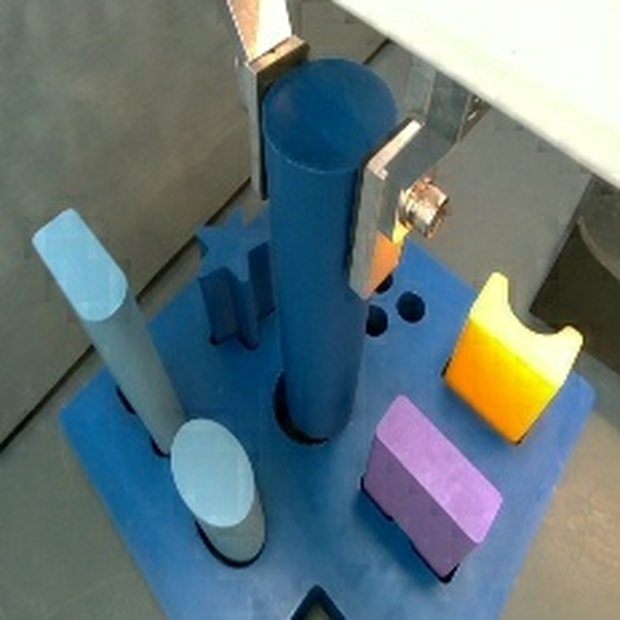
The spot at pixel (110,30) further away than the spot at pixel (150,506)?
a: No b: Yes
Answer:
b
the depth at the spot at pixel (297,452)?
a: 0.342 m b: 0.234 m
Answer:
b
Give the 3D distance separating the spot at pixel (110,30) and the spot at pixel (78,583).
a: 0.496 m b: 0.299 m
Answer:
b
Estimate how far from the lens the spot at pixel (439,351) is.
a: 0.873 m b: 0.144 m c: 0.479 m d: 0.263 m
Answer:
d
